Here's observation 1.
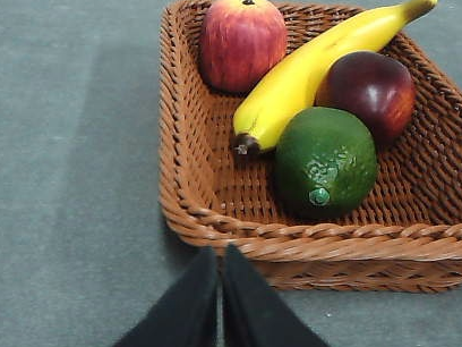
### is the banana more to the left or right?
Right

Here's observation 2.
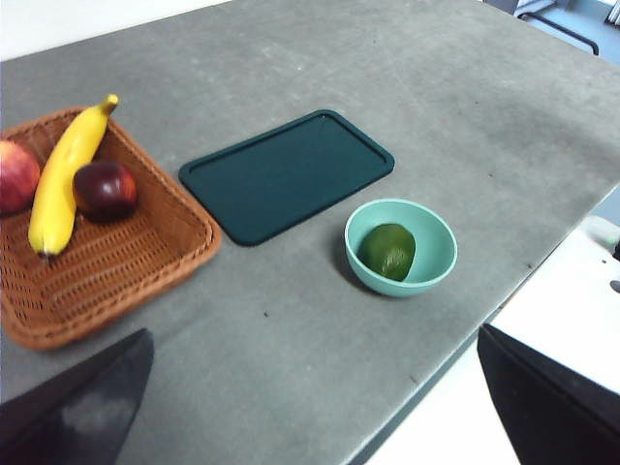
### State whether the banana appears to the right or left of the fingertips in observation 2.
Left

